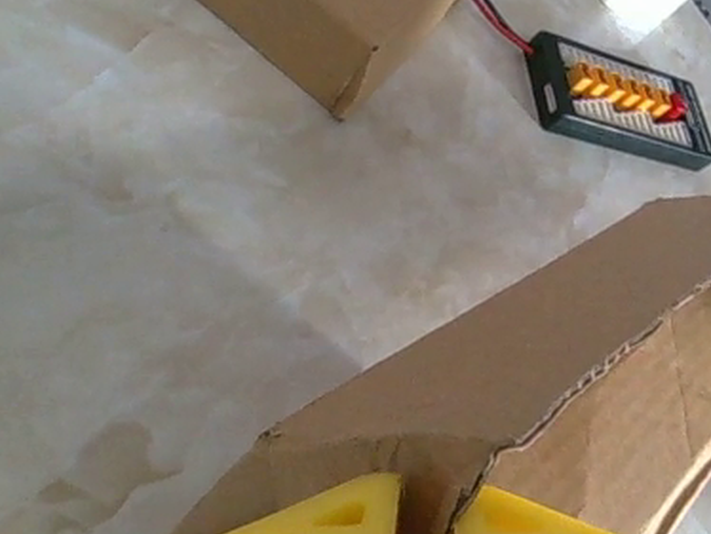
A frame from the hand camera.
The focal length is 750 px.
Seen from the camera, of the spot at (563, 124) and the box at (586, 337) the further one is the spot at (563, 124).
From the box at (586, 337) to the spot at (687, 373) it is 0.083 metres.
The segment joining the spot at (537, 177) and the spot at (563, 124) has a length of 0.043 metres.
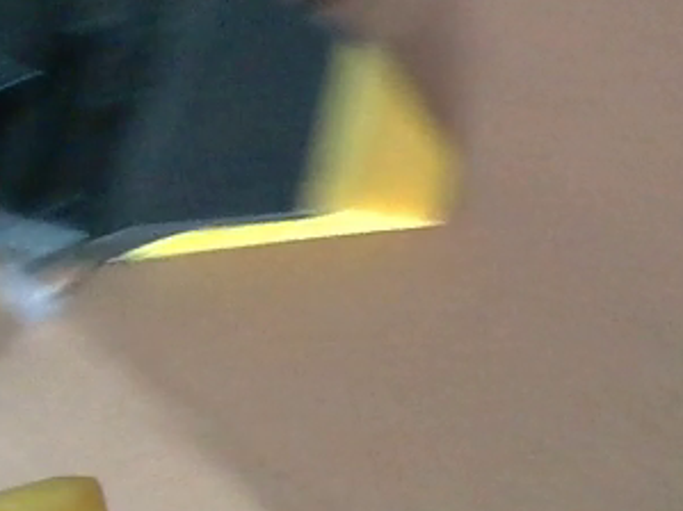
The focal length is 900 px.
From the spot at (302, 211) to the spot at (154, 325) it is 0.038 metres.
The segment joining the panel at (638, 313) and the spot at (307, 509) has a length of 0.078 metres.
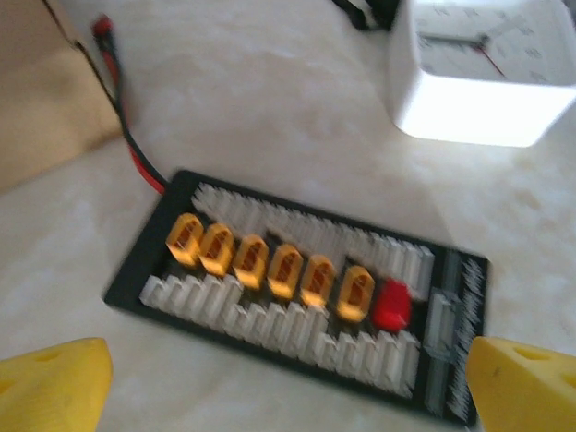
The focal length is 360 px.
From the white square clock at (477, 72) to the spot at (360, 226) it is 0.108 metres.
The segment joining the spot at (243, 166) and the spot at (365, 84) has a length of 0.095 metres.
